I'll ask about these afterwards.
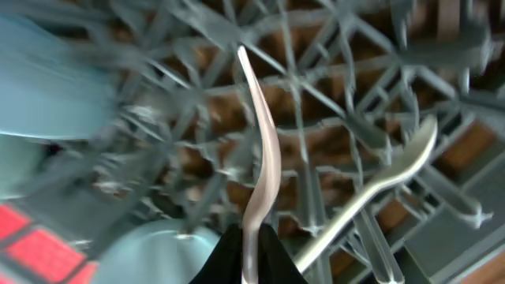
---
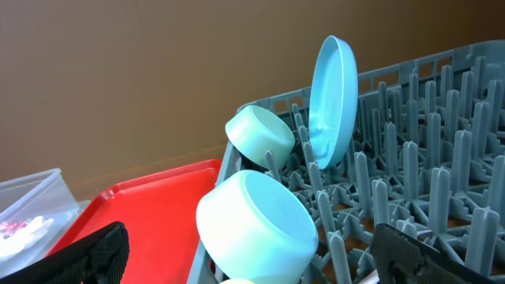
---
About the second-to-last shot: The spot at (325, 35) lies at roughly 17.9 centimeters from the camera.
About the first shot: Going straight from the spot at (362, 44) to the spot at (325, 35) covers 2.6 centimeters.
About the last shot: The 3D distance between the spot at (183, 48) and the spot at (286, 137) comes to 32.5 centimeters.
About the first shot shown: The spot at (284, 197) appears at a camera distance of 22.5 centimeters.
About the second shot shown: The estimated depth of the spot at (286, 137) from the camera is 39.7 centimeters.
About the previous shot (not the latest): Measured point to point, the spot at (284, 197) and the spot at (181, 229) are 9.2 centimeters apart.
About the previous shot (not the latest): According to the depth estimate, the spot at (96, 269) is 15.7 centimeters from the camera.
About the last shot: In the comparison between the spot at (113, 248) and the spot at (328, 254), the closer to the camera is the spot at (113, 248).
